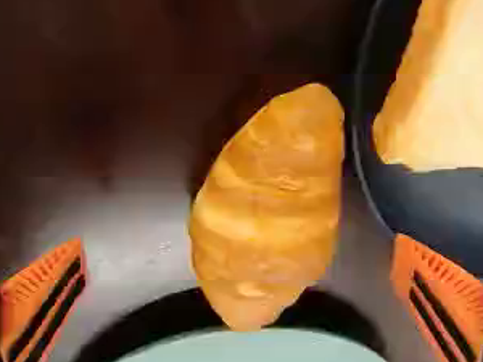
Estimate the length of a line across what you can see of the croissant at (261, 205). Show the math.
Actual size ≈ 6.5 cm
Edges: (194, 202), (341, 210)
Size in pixels = √((341 - 194)² + (210 - 202)²) = 147 px
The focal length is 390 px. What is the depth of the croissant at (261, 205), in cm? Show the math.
Distance from the camera = focal length × actual size / size in pixels = 390 × 6.5 / 147 = 17.2 cm
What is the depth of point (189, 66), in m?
0.16
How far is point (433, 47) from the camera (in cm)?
13.4
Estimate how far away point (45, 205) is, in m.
0.19
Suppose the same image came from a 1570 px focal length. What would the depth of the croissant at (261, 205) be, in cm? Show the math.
Distance from the camera = focal length × actual size / size in pixels = 1570 × 6.5 / 147 = 69.4 cm
